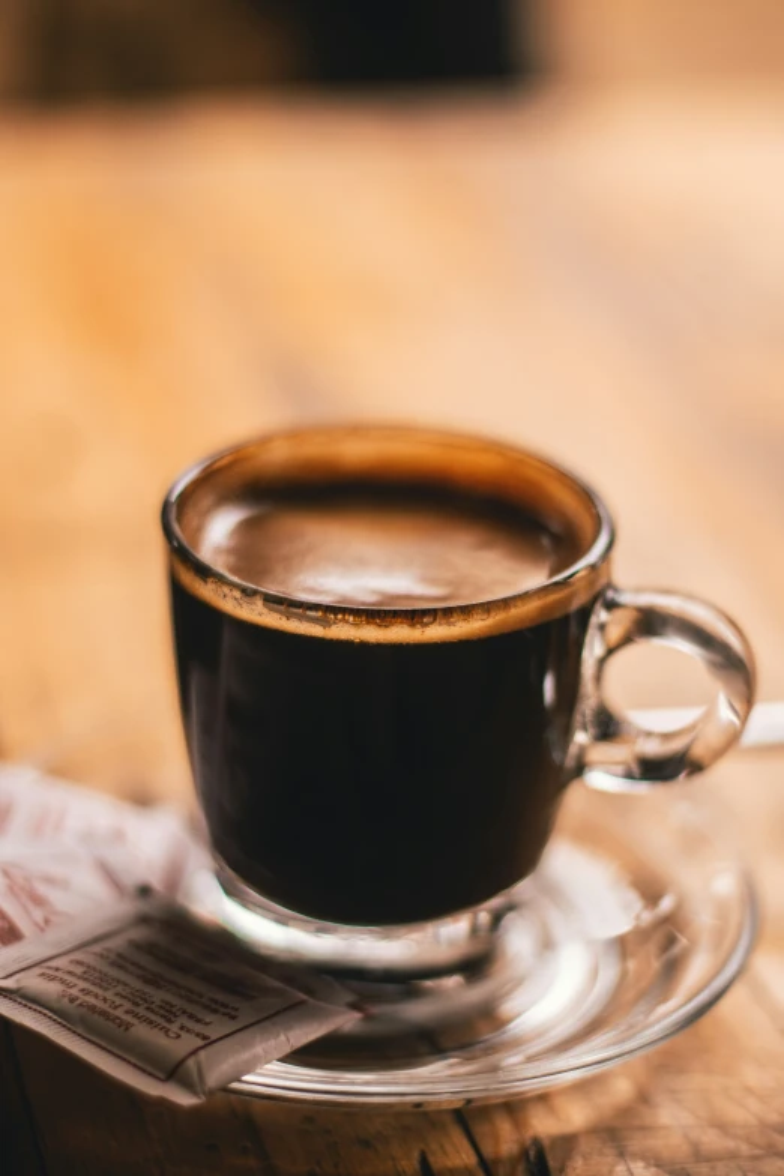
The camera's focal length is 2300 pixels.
**Question:** need width of the cup handle
**Answer:** 2.7 cm

**Question:** Quick question, how long is the cup rim?
**Answer:** 6.5 cm

**Question:** How far is the cup rim from where the picture was taken?
**Answer:** 33.1 cm

